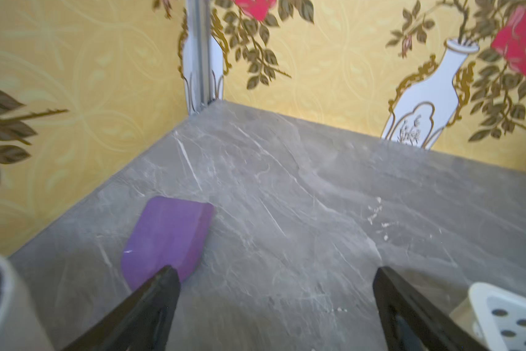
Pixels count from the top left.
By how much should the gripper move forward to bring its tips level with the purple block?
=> 93 millimetres
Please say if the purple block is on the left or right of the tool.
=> left
